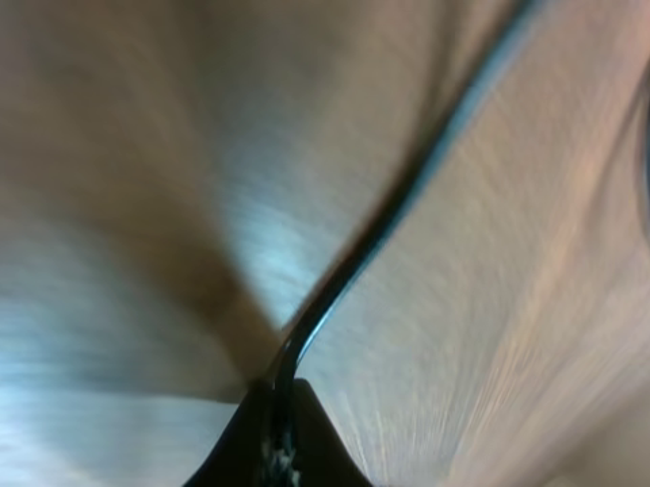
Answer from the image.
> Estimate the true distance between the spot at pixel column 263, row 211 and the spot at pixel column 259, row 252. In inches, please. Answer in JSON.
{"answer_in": 0.3}
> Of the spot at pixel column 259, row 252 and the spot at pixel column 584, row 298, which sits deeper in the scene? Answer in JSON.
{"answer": "spot at pixel column 584, row 298"}
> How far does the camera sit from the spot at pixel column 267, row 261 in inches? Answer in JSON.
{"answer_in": 2.7}
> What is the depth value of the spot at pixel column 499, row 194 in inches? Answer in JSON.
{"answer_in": 3.6}
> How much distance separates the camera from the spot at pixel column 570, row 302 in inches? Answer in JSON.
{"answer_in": 6.4}
